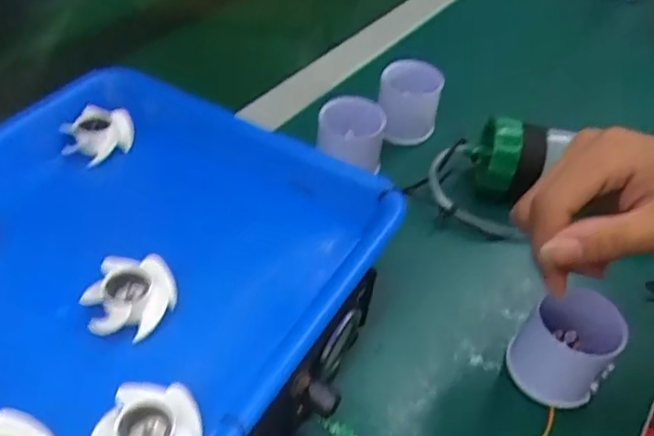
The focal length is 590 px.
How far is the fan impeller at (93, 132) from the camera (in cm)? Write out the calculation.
Edge pixels: (60, 130), (134, 130)
True size ≈ 5.0 cm
Size in the image = 134 - 60 = 74 px
Distance from the camera = focal length · true size / size in the image = 590 · 5.0 / 74 = 39.9 cm
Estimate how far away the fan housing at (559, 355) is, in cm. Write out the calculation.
Edge pixels: (605, 297), (529, 397)
True size ≈ 7.7 cm
Size in the image = √((605 - 529)² + (397 - 297)²) = 126 px
Distance from the camera = focal length · true size / size in the image = 590 · 7.7 / 126 = 36.1 cm
